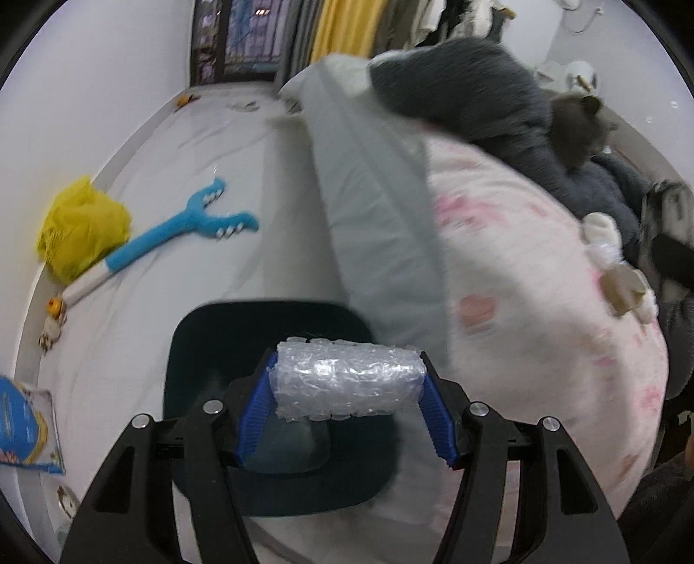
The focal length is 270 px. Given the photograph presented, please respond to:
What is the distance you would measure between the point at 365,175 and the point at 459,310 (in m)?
0.240

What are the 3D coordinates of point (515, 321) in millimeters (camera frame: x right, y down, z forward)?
(116, 23, 153)

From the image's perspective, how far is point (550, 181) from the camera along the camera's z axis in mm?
261

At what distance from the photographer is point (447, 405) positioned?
78mm

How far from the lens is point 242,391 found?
0.084 m

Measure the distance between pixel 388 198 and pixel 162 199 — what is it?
820mm

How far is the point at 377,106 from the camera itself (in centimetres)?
36.0

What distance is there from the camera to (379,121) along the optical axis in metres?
0.333

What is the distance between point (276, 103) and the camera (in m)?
1.362

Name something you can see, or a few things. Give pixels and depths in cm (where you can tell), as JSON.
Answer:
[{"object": "dark bin", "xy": [277, 477], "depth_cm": 36.6}, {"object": "white sheet", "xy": [216, 282], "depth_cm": 59.4}, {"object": "blue toy", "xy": [190, 226], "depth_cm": 64.2}, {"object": "bubble-wrap roll", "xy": [347, 382], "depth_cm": 9.3}, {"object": "yellow bag", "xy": [82, 226]}]

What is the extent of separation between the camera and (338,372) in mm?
95

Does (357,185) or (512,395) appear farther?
(357,185)

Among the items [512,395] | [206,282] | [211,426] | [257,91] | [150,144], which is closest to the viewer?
[211,426]

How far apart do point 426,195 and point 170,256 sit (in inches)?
25.96

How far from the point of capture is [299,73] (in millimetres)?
910

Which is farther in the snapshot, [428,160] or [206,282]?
[206,282]

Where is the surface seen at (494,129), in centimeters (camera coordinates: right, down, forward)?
(17.7, -18.7, 23.8)

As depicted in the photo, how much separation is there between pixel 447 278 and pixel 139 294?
676 mm
